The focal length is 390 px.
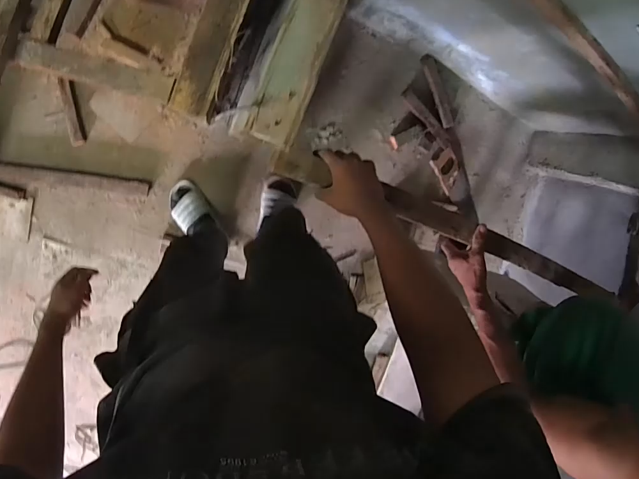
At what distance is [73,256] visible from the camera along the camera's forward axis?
118.7cm

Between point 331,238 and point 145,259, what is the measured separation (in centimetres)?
67.0

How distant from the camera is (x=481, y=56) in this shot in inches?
44.86

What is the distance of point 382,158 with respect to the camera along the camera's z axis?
4.562ft

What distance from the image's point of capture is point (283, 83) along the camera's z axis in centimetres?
54.3

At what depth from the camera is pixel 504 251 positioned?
73.3cm

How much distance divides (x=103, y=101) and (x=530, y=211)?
5.692 ft

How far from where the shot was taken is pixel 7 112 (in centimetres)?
95.6

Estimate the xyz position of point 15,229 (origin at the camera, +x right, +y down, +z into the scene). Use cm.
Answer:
(-105.8, -3.4, 107.8)

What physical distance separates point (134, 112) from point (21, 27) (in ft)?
2.468

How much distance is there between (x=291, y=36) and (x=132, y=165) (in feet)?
2.826

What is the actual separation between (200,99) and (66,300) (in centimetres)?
36.4

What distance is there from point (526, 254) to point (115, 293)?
130.2 centimetres

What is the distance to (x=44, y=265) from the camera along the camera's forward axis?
3.762 ft

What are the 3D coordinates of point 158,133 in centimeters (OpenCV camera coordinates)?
(-51.2, -35.0, 116.9)

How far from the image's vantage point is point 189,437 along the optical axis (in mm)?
269

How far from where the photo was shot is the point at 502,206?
157.0 cm

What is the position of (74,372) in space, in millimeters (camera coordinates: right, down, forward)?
(-930, 540, 1253)
